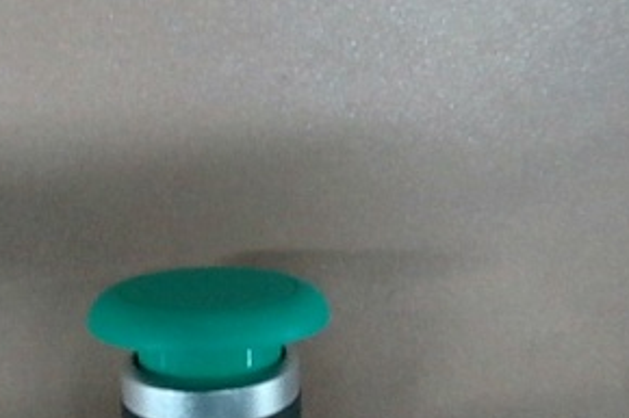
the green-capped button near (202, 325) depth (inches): 4.8
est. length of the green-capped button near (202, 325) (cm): 3.5
